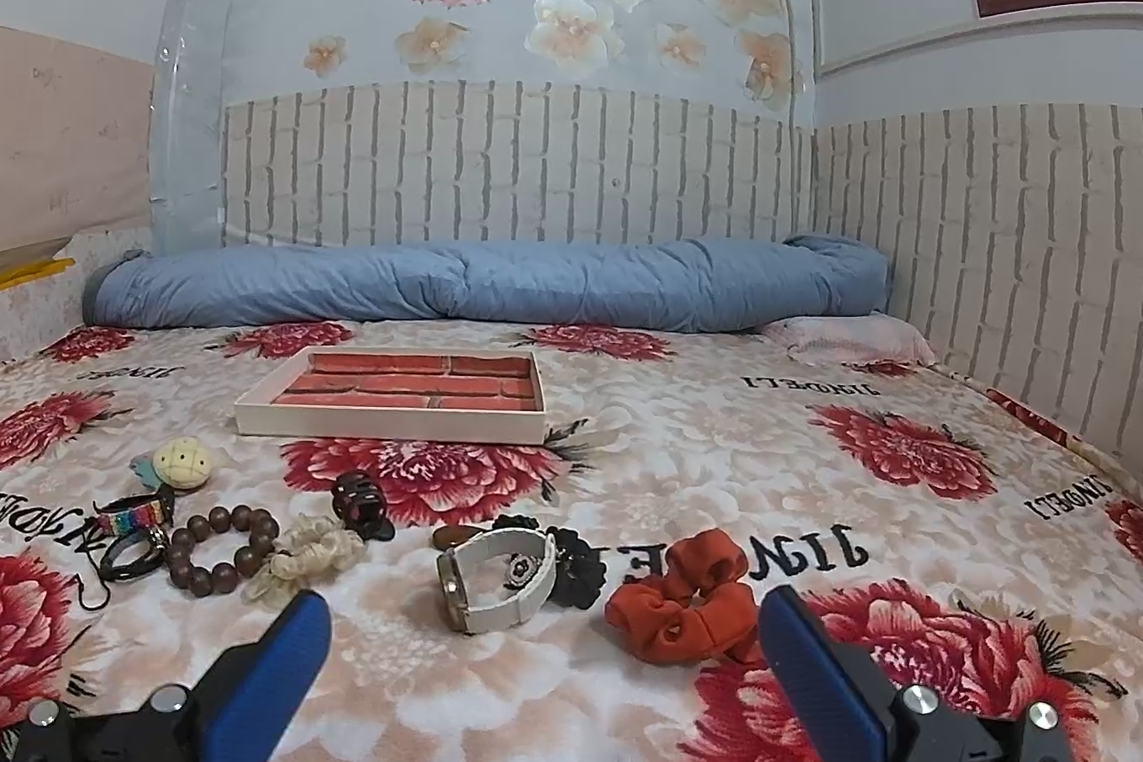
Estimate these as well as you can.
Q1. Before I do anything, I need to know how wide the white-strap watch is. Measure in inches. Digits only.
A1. 2.5

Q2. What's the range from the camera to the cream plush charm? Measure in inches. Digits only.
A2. 14.3

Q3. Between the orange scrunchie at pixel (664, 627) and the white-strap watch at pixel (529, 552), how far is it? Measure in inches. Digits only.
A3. 4.2

